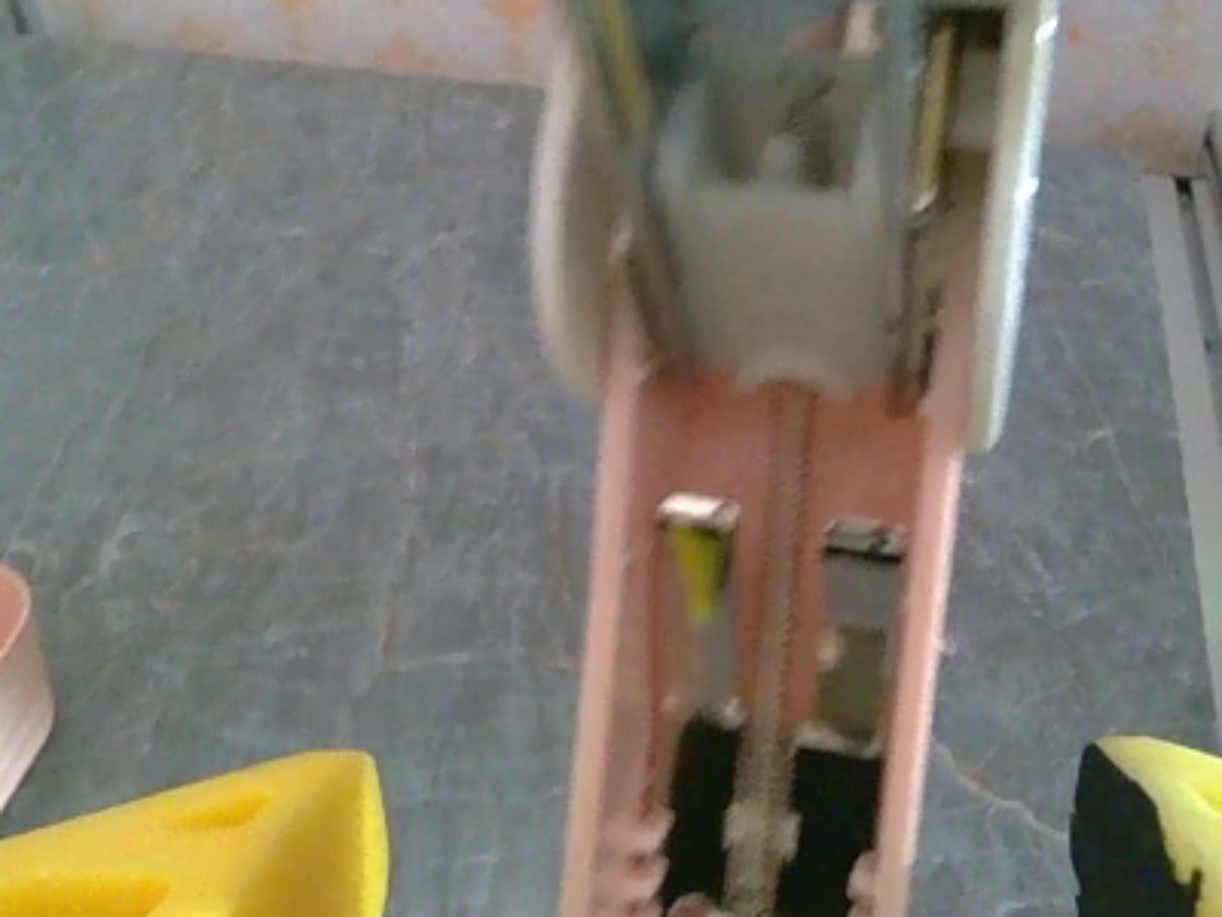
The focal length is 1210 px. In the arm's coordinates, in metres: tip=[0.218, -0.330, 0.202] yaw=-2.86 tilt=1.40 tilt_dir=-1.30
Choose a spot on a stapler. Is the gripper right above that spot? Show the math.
Stapler: pixel (753, 637)
Spot straight below the gripper: (724, 805)
Offset right in the picture ≈ 0.001 m
Offset up in the picture ≈ 0.001 m
Picture right, in the arm's axes = (cos(yaw), sin(yaw)) = (cos(-2.86), sin(-2.86)) = (-0.961, -0.278)
Picture up, in the arm's axes = (-sin(yaw), cos(yaw)) = (0.278, -0.961)
Move = offset right × picture right + offset up × picture up = 0.001 × (-0.961, -0.278) + 0.001 × (0.278, -0.961) = (-0.001, -0.001) m
Goal = tip + move = (0.218, -0.330) + (-0.001, -0.001) = (0.217, -0.331) m
Length of the move = √((-0.001)² + (-0.001)²) = 0.001 m
Lined up (within 0.02 m)? 0.001 < 0.02, so yes
